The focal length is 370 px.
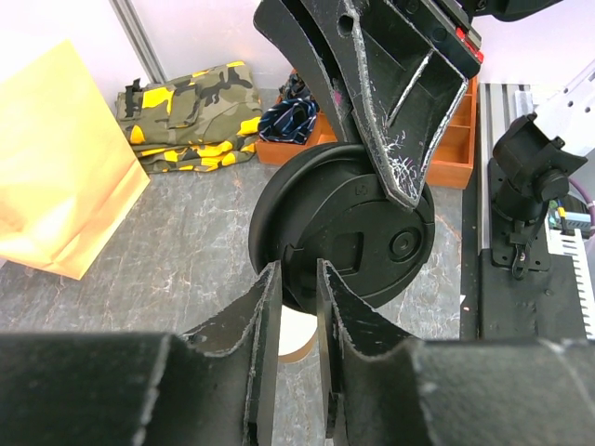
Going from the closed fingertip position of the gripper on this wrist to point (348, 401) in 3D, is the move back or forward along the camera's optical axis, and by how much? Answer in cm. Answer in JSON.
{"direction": "back", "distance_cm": 7.9}

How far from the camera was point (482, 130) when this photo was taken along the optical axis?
2.078ft

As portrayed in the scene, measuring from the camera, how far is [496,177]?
1.832 ft

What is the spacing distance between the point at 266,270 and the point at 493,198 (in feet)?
1.64

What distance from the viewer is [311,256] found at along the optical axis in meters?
0.15

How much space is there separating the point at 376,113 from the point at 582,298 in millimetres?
454

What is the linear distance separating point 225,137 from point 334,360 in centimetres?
62.0

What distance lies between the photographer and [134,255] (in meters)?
0.57

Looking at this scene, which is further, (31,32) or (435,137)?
(31,32)

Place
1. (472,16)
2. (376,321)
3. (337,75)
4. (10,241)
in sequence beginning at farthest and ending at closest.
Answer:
(10,241), (472,16), (337,75), (376,321)

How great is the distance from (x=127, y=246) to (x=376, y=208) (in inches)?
21.04

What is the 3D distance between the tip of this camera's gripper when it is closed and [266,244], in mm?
17

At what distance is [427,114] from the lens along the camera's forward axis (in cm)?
17.2

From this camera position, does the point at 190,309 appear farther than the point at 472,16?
Yes

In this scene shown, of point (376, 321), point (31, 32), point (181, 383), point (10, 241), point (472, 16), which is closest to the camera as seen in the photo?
point (181, 383)

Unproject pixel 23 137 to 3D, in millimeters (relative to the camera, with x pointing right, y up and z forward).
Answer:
(-332, 103, 429)

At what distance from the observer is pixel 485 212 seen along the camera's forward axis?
0.53 m

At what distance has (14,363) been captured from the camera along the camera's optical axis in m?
0.03

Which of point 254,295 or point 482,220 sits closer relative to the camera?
point 254,295

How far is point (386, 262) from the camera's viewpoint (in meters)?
0.17

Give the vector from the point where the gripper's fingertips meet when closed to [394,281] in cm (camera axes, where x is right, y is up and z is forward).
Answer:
(4.6, -0.9, 2.6)

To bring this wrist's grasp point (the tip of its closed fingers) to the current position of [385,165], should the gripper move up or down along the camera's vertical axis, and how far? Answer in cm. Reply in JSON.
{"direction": "up", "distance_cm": 4.2}

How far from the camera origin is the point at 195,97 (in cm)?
73.2

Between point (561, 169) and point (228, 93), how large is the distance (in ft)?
1.91

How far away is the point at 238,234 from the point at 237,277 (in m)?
0.07

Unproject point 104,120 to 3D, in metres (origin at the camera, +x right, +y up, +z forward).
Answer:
(-0.288, 0.152, 0.526)

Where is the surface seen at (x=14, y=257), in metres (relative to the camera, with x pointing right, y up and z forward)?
(-0.392, -0.046, 0.490)
